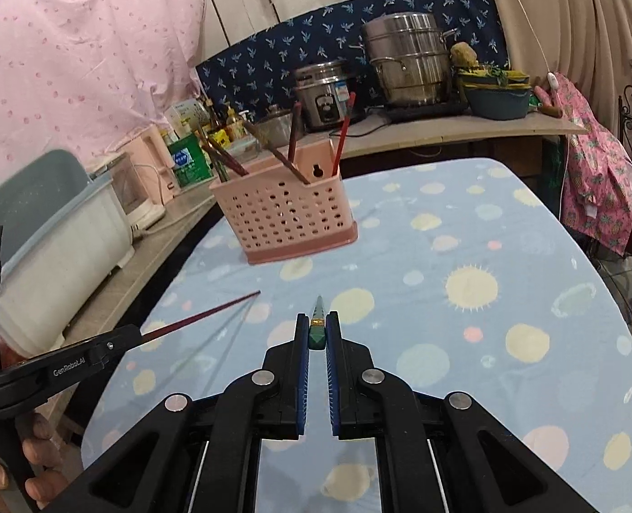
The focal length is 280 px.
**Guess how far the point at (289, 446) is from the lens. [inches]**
approximately 8.0 inches

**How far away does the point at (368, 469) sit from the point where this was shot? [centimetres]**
approximately 17.0 centimetres

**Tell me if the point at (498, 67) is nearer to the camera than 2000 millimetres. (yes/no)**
yes

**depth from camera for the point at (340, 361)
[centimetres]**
approximately 8.7 centimetres

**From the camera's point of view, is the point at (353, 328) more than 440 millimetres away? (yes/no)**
no

